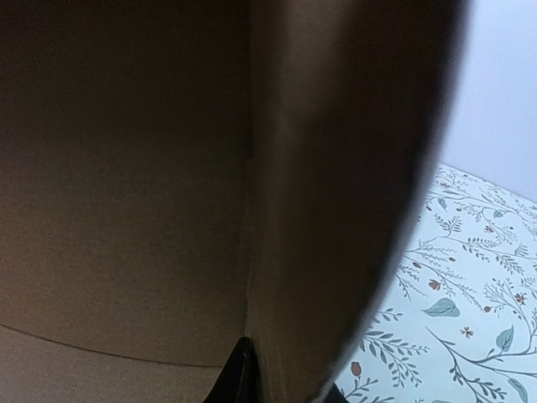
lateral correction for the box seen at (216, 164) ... Left 15mm.
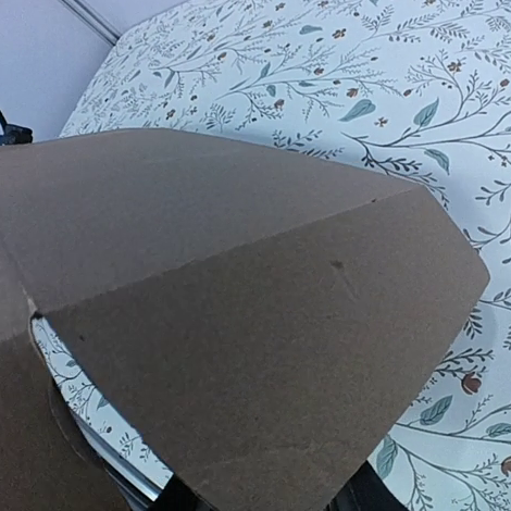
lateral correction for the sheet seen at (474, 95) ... Right 166mm.
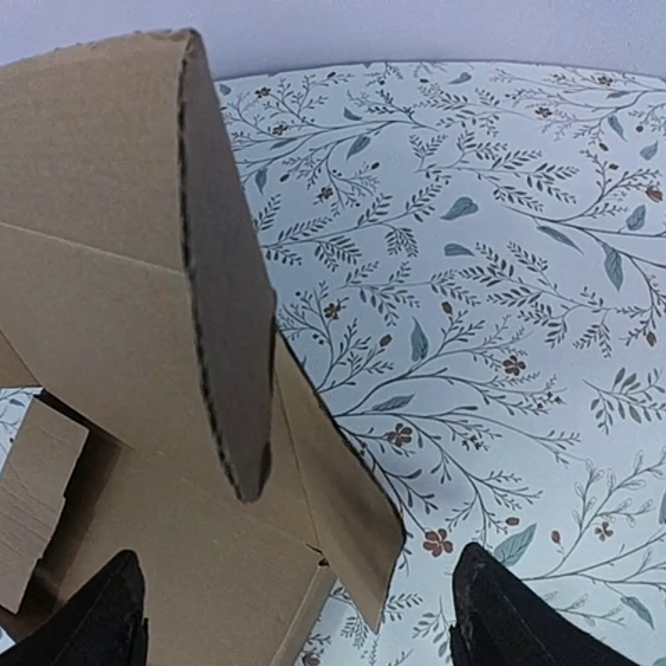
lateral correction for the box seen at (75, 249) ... Left 67mm.
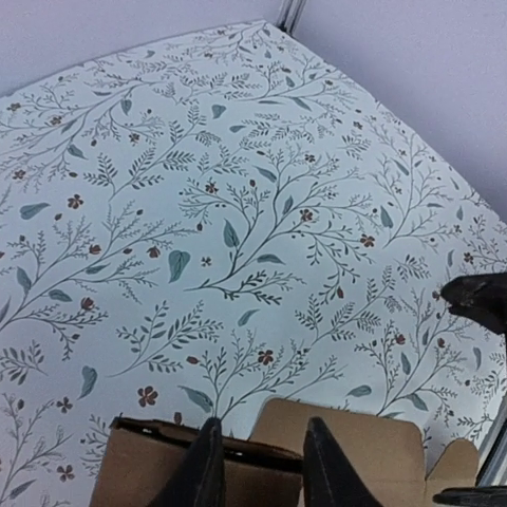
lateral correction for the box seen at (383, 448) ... Right 107mm.
